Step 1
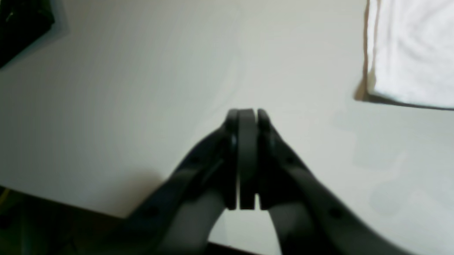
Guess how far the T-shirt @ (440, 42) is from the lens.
0.197 m
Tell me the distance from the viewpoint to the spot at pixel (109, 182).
0.250 m
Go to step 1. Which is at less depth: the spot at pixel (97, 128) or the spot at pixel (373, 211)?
the spot at pixel (373, 211)
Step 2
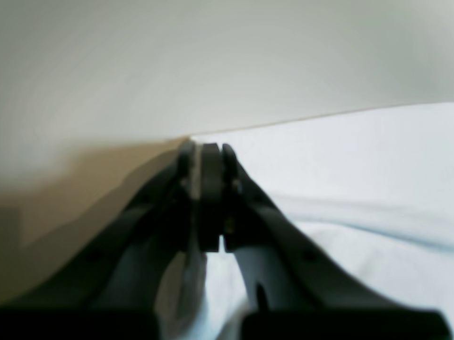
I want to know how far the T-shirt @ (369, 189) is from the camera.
0.165 m
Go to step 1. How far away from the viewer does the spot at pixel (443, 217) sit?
0.144 m
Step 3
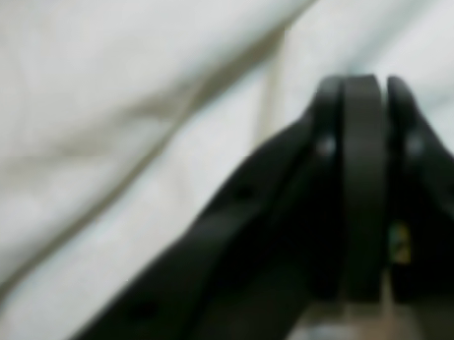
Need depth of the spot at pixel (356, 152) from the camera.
0.095 m
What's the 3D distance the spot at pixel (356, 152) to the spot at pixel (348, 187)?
0.007 m
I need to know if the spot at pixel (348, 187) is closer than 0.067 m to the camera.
no
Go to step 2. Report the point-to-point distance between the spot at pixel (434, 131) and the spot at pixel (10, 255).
0.252 m
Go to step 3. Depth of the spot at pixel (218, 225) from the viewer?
0.083 m
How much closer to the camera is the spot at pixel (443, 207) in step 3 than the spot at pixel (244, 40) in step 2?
0.057 m
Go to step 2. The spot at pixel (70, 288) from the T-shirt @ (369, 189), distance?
0.165 m
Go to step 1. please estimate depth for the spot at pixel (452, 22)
0.201 m
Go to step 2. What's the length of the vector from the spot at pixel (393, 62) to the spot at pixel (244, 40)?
0.103 m
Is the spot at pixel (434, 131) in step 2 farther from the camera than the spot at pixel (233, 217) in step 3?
yes
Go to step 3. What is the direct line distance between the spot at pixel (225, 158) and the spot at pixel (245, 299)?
0.066 m
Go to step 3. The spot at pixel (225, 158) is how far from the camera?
0.144 m
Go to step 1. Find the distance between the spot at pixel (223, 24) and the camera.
0.307 m
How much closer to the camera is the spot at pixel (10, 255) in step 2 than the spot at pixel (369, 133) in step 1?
0.086 m
